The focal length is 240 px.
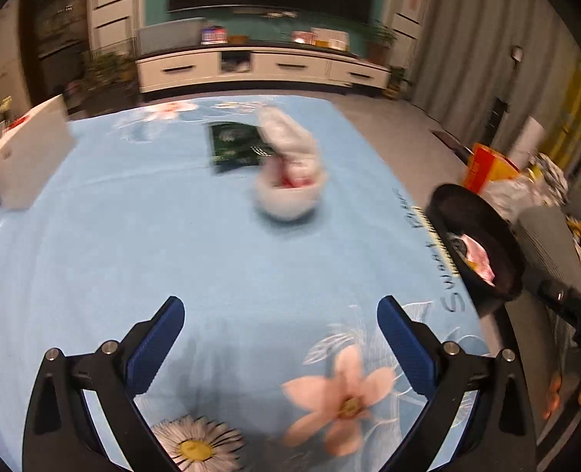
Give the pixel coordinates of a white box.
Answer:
(27, 157)

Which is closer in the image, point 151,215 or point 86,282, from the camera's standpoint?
point 86,282

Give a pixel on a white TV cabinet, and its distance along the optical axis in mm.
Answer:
(262, 67), 1413 mm

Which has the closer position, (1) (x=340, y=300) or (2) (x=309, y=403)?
(2) (x=309, y=403)

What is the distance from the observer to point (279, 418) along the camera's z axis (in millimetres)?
133

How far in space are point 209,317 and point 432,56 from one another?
9.202 ft

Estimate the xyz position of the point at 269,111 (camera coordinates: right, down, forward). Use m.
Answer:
(-0.017, -0.109, 0.187)

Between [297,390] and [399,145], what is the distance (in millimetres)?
1526

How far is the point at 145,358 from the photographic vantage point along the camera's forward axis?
6.6 centimetres

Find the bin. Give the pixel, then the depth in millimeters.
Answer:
[478, 238], 363 millimeters

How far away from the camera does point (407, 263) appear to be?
23.0cm

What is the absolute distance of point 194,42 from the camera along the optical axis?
1.167 m

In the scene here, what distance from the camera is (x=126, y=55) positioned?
1050mm

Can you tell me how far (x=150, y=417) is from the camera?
0.370 feet

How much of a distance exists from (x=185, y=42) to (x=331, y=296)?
1872 mm

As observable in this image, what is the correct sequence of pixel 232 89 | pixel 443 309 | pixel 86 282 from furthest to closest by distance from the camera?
pixel 232 89 > pixel 443 309 > pixel 86 282

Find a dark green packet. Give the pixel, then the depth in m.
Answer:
[233,148], 0.257 m

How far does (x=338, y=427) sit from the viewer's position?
0.431 feet

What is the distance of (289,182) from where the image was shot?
205 mm

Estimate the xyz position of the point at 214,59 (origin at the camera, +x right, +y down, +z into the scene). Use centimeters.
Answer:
(-51.3, -123.0, 125.9)

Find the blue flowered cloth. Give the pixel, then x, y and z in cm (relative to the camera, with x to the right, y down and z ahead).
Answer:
[135, 234], at (-15.8, -0.1, 20.6)

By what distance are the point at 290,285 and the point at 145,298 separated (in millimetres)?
127
